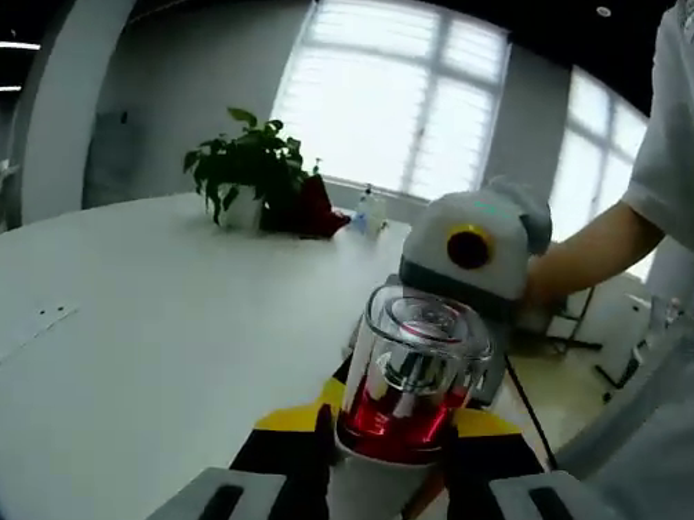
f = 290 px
The depth gap between the spot at pixel x=420, y=443 and the farther spot at pixel x=338, y=54 is 1938mm.
In the comparison between the spot at pixel x=431, y=164 and the bottle at x=409, y=386, the closer to the camera is the bottle at x=409, y=386.
As far as I can tell, the spot at pixel x=451, y=35 is 1848mm from the camera.
The spot at pixel x=367, y=141 is farther from the camera than the spot at pixel x=344, y=305 by 1712mm.
The estimated depth of the spot at pixel x=278, y=317 from the camera is 392mm.
